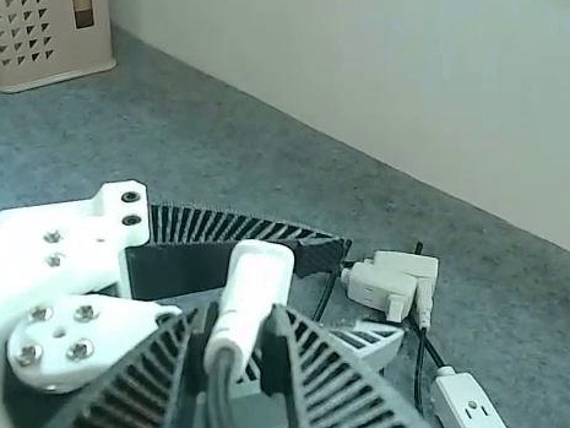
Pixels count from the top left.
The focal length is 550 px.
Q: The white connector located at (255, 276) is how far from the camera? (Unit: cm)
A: 13.4 centimetres
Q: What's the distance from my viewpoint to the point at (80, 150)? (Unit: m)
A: 0.522 metres
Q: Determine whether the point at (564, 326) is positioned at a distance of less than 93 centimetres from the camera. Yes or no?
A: Yes
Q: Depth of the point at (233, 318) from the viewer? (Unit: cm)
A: 11.6 centimetres
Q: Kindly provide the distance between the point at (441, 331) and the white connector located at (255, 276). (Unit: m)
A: 0.290 metres
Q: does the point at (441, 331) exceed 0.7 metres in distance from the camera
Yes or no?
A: No
